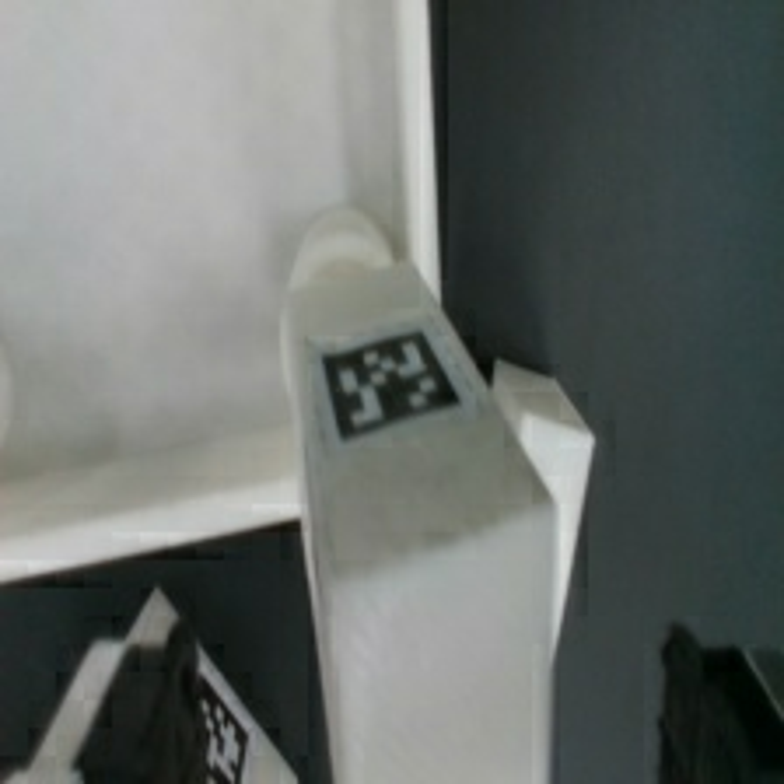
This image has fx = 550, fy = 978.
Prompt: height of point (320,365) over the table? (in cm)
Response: approximately 7.2 centimeters

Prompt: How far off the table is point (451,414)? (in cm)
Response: approximately 8.7 centimeters

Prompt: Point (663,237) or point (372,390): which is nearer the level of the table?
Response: point (663,237)

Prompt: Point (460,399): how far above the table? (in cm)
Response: approximately 8.4 centimeters

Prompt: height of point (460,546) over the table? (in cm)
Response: approximately 10.6 centimeters

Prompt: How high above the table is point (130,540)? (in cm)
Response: approximately 3.0 centimeters

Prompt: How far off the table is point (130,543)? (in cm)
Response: approximately 3.0 centimeters

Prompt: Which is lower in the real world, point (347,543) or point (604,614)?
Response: point (604,614)

